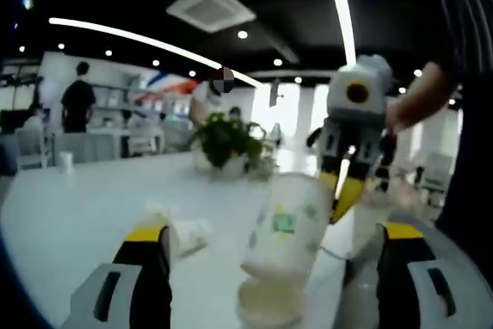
If the potted plant at 225,139 and the paper cup at 285,242 were each laid flat in a case, which would need the shorter case, the paper cup at 285,242 or the potted plant at 225,139? Answer: the paper cup
If you resized a life-size image of the paper cup at 285,242 to match the actual dimensions of the potted plant at 225,139, would you be enlarging it? Answer: yes
